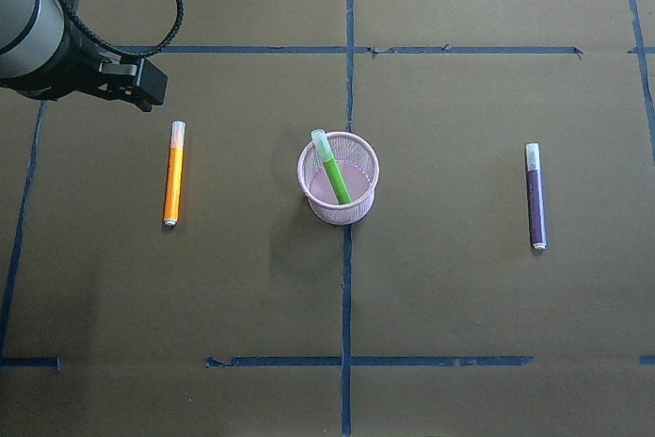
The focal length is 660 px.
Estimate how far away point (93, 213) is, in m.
0.817
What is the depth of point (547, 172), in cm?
83.9
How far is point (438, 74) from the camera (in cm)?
88.8
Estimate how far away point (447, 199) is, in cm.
82.6
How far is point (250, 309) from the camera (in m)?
0.775
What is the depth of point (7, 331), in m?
0.763
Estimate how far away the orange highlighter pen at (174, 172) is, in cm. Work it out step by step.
Edge pixels: (169, 225), (180, 120)
True size ≈ 13.7 cm
Size in the image = √((180 - 169)² + (225 - 120)²) = 106 px
Distance from the camera = focal length × true size / size in the image = 660 × 13.7 / 106 = 85.3 cm
